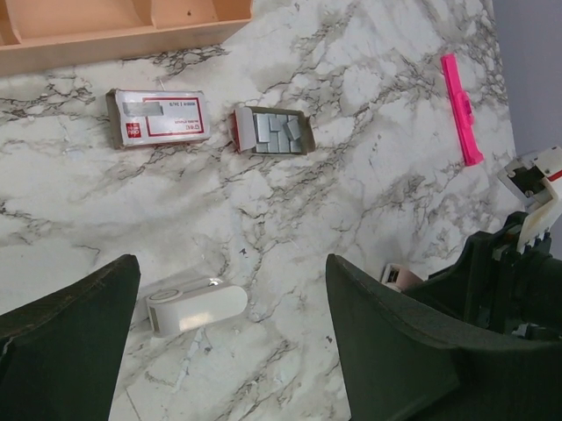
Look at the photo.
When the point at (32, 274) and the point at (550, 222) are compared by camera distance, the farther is the point at (550, 222).
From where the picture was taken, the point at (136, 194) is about 26.4cm away.
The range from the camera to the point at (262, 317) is 33.1cm.
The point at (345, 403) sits 39.4cm from the camera.
